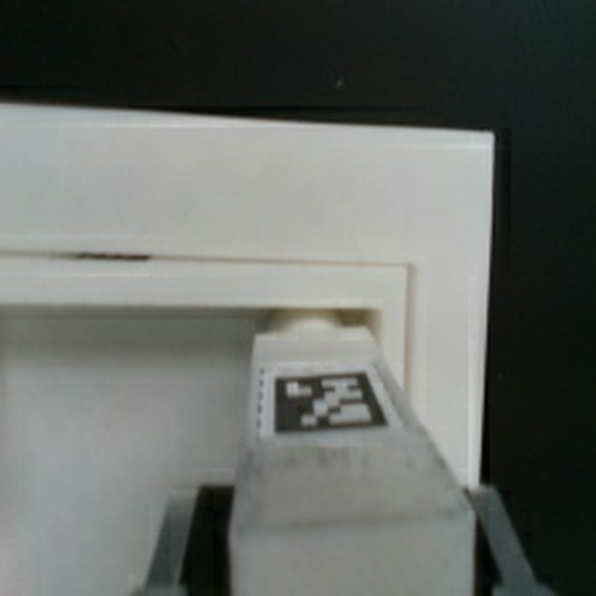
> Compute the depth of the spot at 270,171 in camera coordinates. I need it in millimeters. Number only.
111
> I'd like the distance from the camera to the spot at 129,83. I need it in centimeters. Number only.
13.3
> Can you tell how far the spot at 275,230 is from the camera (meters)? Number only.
0.112
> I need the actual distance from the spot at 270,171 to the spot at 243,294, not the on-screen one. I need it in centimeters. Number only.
2.0
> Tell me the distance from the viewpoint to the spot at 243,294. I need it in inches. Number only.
4.4
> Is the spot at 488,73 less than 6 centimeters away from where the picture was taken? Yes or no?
No.
